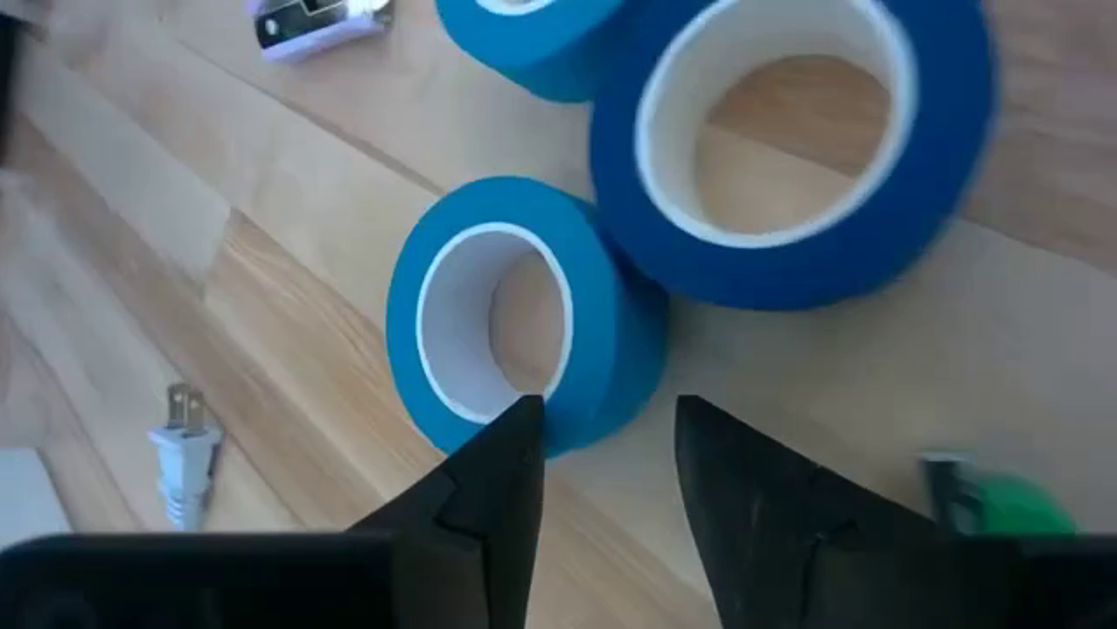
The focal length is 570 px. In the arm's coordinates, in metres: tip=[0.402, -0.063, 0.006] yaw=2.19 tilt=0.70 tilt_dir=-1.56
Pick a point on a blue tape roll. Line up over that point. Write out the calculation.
Blue tape roll: at (815, 262)
Spot straight below the gripper: (614, 419)
Gap right in the image ≈ 0.037 m
Gap up in the image ≈ 0.026 m
Image right, in the arm's axes = (cos(yaw), sin(yaw)) = (cos(2.19), sin(2.19)) = (-0.580, 0.814)
Image up, in the arm's axes = (-sin(yaw), cos(yaw)) = (-0.814, -0.580)
Move = gap right × image right + gap up × image up = 0.037 × (-0.580, 0.814) + 0.026 × (-0.814, -0.580) = (-0.043, 0.015) m
Goal = tip + move = (0.402, -0.063) + (-0.043, 0.015) = (0.359, -0.048) m
Length of the move = √((-0.043)² + 0.015²) = 0.046 m
Lined up to begin with (within 0.02 m)? 0.046 ≥ 0.02, so no
